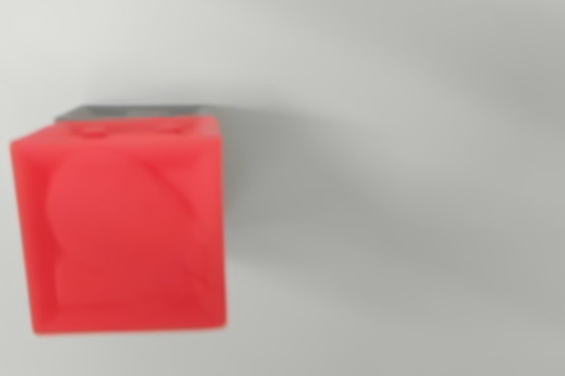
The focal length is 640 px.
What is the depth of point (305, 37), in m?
0.257
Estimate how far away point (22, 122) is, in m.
0.268
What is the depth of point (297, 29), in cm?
25.6
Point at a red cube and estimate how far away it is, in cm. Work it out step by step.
Pixel: (120, 203)
Endpoints: (20, 222), (221, 216)
Span in pixels = sqrt((221 - 20)^2 + (222 - 216)^2) = 201 px
Real span ≈ 5.4 cm
Depth = focal length * real span / span in pixels = 640 * 5.4 / 201 = 17.2 cm
